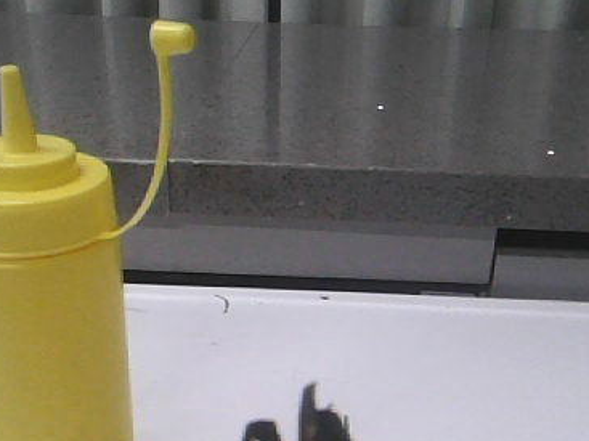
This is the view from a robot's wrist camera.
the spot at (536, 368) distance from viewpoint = 18.9 in
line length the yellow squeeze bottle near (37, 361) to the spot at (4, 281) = 1.3 in
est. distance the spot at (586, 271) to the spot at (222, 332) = 10.1 in
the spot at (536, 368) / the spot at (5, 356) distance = 12.7 in
